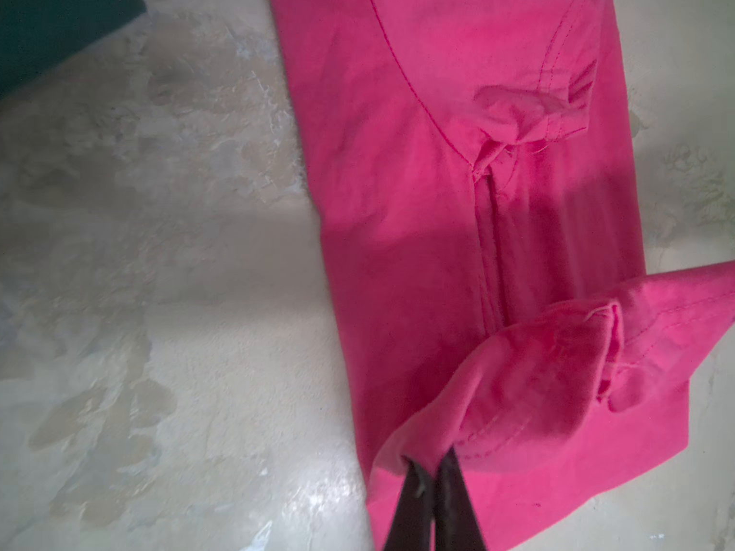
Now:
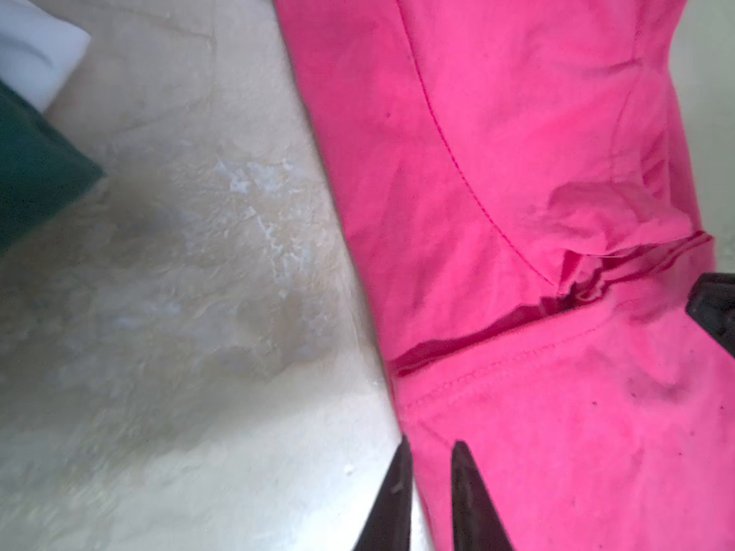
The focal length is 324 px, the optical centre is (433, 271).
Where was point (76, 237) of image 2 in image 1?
[124, 77]
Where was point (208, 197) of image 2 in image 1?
[220, 59]
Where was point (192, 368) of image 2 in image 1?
[208, 187]
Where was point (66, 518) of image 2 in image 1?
[121, 280]
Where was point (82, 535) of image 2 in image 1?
[132, 295]
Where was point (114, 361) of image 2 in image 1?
[153, 173]
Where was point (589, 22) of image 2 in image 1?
out of view
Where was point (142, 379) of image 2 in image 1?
[172, 190]
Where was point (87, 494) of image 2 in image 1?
[135, 266]
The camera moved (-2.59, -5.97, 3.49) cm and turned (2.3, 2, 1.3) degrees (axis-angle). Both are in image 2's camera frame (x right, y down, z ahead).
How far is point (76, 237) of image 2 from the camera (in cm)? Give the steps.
Match in image 1: (124, 77)
Lens distortion: small, but non-square pixels can throw off triangulation
Depth: about 10.3 cm
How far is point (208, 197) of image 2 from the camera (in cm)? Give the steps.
Match in image 1: (220, 59)
Lens distortion: small, but non-square pixels can throw off triangulation
Depth: about 11.7 cm
